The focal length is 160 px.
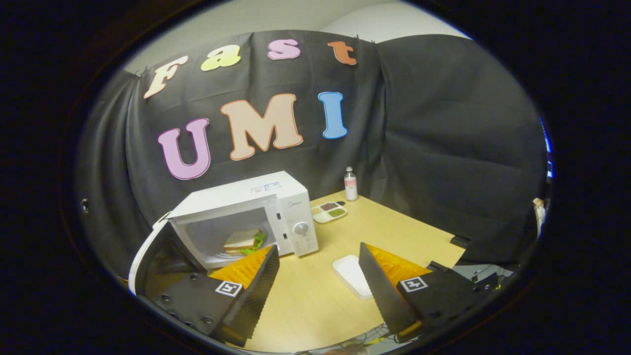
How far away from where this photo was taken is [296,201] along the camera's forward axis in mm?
401

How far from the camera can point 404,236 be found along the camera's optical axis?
46.5 cm

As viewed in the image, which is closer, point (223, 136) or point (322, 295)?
point (322, 295)

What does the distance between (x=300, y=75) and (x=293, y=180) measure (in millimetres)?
650

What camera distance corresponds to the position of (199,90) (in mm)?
484

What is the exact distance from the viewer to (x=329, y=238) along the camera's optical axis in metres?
0.549

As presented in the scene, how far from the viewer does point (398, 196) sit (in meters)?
1.039

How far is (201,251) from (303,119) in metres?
0.802

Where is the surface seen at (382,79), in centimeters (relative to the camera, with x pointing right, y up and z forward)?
(49.1, 83.5, 80.8)

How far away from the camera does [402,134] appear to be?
85.2 cm

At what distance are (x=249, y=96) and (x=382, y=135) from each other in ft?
2.855

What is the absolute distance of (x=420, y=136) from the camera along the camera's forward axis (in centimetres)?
73.8

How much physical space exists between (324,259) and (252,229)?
293 millimetres

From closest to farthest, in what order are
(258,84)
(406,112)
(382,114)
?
1. (258,84)
2. (406,112)
3. (382,114)

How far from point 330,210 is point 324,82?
2.591 feet

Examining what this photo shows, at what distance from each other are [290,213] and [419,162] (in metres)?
0.847

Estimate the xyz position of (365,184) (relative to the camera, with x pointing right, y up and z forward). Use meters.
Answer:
(0.358, -0.016, 1.042)

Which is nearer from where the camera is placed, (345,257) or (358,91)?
(345,257)

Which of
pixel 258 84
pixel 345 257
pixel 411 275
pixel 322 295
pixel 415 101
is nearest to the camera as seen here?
pixel 411 275

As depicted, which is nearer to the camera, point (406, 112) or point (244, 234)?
point (244, 234)

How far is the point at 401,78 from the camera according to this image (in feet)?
2.224

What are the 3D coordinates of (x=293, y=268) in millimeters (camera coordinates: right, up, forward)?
(-64, -304, 416)

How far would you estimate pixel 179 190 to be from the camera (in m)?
0.586
